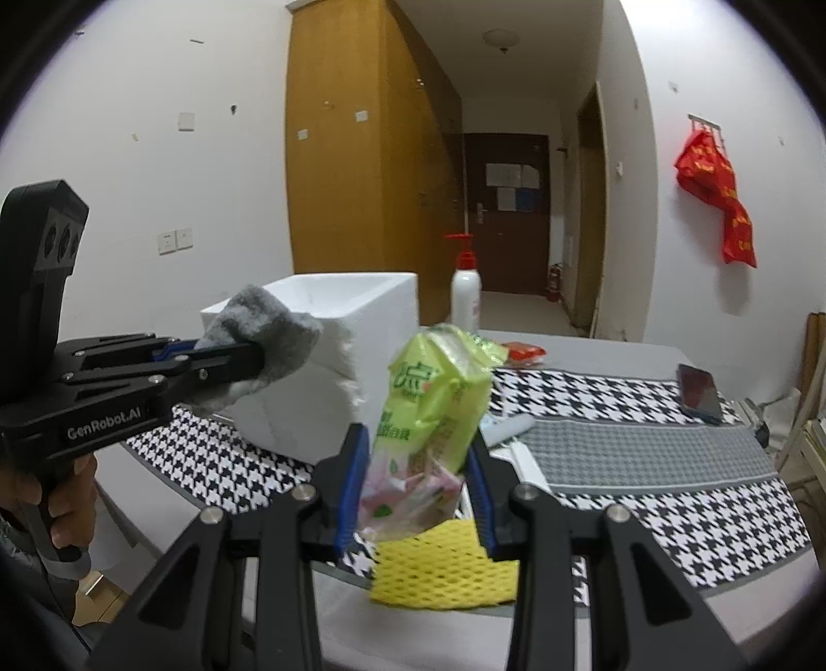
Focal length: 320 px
Before I do anything, I need to know how wide the green tissue pack is. (Unit: centimetres) Tell me briefly.
Answer:
About 3.1 cm, judging by the image.
distance from camera to the table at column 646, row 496? (Unit: centimetres) Answer in a sentence.
Answer:
Its depth is about 22.0 cm.
How far is the green tissue pack at column 439, row 393 located from the table? (Unit: centimetres) Tell me briefly.
Answer:
Estimated: 28.0 cm.
